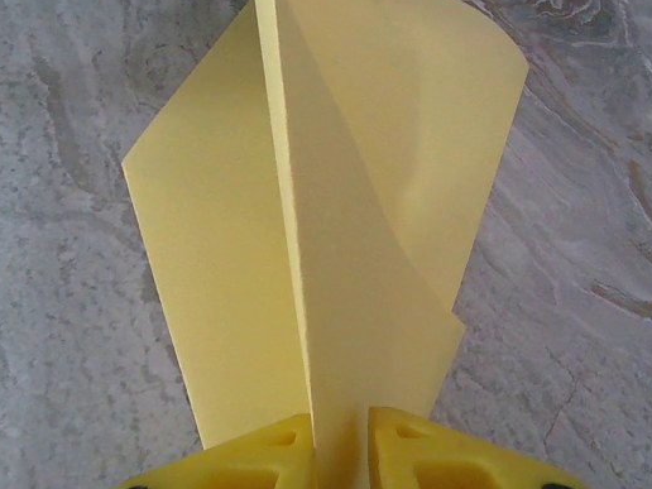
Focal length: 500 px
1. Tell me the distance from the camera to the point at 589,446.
11.9 cm.
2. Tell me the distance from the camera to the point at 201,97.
14.2 cm.
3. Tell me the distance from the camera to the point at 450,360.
12.3 cm.
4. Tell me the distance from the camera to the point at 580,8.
18.4 cm.
